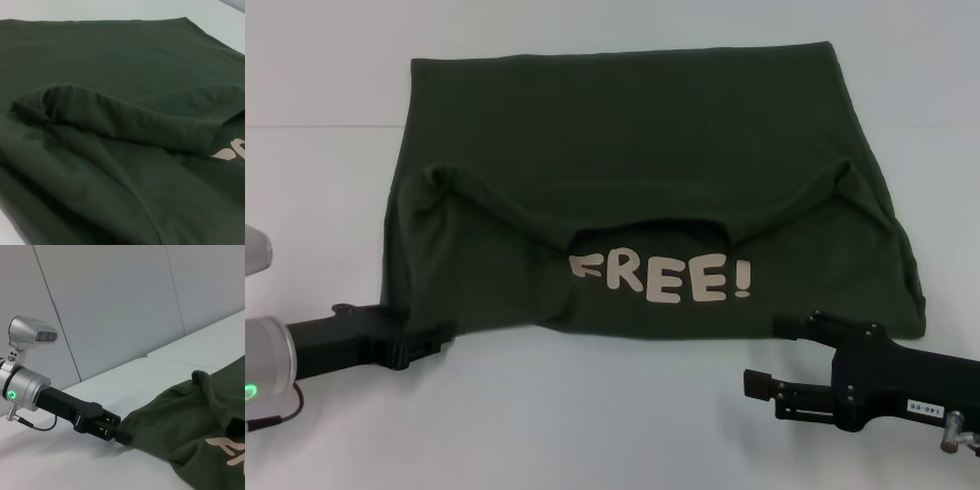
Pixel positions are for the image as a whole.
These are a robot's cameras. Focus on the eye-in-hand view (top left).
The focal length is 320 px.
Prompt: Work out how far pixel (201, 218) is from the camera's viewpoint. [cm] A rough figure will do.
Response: Looks like 23 centimeters.

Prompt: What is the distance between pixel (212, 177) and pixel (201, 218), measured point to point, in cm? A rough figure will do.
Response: approx 6 centimeters

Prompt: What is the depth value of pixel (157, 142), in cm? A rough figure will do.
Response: It's 30 centimeters away.

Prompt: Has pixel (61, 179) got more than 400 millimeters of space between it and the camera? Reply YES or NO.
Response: NO

